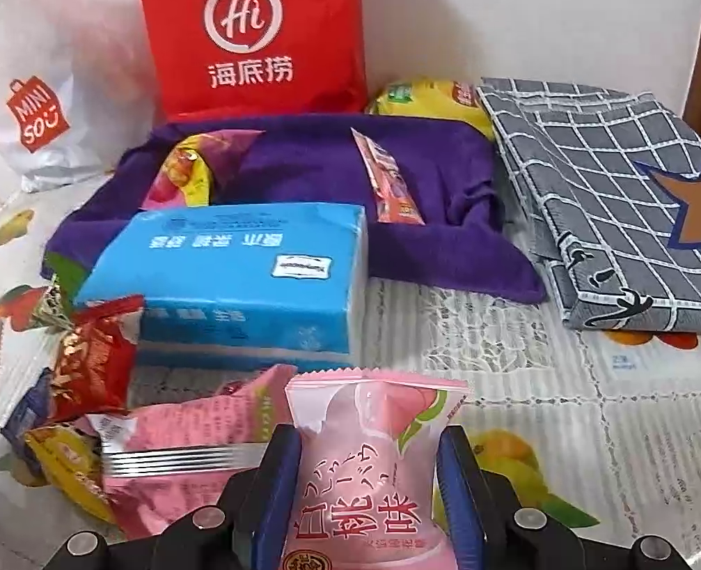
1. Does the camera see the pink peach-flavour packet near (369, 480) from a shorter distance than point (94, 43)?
yes
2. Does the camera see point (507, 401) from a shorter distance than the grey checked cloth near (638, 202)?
yes
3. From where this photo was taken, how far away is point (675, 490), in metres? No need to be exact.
Its depth is about 0.15 metres.
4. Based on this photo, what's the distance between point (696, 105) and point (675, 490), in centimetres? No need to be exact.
Close to 54 centimetres.
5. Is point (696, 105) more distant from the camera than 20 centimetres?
yes
